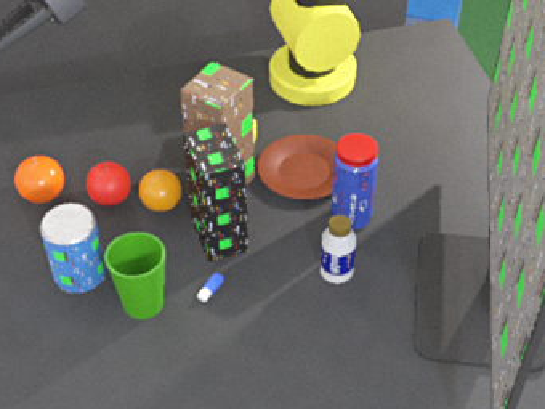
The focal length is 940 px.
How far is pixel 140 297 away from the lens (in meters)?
1.228

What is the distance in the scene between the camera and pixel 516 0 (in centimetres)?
121.8

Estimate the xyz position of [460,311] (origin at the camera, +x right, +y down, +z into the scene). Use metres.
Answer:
(0.250, 0.143, 1.268)

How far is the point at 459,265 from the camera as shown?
4.343 feet

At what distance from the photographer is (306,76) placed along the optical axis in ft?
5.137

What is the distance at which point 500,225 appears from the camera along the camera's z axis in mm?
1140

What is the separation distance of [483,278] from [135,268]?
47.6 cm

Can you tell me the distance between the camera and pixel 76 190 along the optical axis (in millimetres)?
1443

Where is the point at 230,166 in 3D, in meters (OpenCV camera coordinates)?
(-0.055, -0.050, 1.227)

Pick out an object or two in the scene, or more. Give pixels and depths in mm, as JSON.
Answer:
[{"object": "jar", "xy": [355, 178], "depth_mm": 1303}, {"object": "plate", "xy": [298, 166], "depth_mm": 1471}, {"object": "monitor", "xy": [516, 199], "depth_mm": 1042}, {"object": "cup", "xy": [137, 262], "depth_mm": 1273}]

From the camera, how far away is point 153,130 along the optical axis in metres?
1.536

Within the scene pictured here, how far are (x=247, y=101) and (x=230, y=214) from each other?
0.167 metres

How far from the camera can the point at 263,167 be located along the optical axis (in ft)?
4.779

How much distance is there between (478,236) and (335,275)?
22.5 cm
